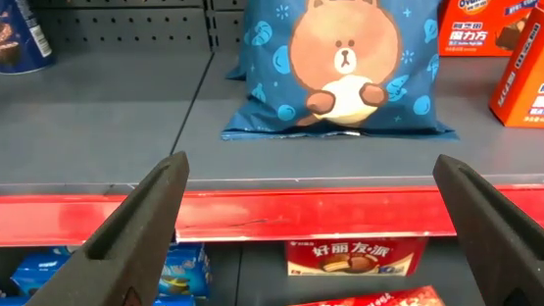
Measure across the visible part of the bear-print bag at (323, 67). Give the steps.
Physical size ≈ 16.3 cm
Edges: (245, 68), (438, 66)
Apparent size = √((438 - 245)² + (68 - 66)²) = 193 px
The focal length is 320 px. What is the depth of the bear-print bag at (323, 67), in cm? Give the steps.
Depth = focal length · physical size / apparent size = 320 · 16.3 / 193 = 27.0 cm
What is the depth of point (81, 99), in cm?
36.2
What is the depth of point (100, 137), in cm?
30.2
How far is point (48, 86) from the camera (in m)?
0.387
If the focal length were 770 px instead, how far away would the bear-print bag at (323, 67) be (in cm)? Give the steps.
Depth = focal length · physical size / apparent size = 770 · 16.3 / 193 = 65.0 cm
